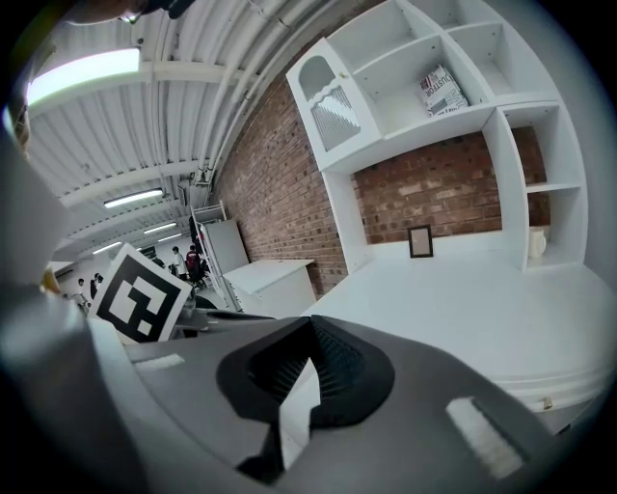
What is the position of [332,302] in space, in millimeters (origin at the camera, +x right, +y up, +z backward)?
(84, -219, -489)

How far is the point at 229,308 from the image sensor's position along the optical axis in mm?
2257

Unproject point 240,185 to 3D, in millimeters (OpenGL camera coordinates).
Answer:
(-1008, 820, -1956)

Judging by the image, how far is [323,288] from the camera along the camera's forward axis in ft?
4.301

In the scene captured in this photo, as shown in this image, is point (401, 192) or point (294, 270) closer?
point (401, 192)

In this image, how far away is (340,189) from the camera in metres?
0.689

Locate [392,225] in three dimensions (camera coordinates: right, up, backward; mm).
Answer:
(472, 89, -743)

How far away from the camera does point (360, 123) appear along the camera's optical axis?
0.420 metres

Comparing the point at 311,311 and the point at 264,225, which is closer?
the point at 311,311

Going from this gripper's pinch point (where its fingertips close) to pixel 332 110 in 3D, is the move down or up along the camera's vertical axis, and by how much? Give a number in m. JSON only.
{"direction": "up", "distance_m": 0.591}

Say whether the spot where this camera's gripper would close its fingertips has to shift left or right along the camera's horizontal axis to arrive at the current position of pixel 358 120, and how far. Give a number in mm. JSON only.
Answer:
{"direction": "right", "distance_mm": 186}

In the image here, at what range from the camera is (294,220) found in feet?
4.365

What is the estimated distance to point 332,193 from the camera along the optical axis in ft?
2.085

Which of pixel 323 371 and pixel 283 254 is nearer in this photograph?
pixel 323 371

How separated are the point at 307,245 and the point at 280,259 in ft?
1.825

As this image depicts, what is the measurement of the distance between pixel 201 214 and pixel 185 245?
329.7 centimetres

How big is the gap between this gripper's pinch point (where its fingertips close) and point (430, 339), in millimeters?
318

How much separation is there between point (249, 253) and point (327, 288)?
5.484 feet

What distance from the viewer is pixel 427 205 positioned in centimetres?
58.7

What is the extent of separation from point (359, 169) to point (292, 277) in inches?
34.46

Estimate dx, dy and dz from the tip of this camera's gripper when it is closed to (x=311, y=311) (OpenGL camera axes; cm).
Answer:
(1.8, -19.0, -36.7)

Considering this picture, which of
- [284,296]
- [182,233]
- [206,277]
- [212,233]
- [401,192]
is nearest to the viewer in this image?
[401,192]

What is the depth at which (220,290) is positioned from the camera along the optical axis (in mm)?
2327

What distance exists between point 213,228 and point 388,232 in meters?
2.317

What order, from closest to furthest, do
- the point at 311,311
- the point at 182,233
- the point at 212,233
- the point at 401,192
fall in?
1. the point at 311,311
2. the point at 401,192
3. the point at 212,233
4. the point at 182,233

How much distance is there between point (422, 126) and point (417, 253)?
532 millimetres

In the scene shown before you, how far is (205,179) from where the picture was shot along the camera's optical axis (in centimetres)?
250.3
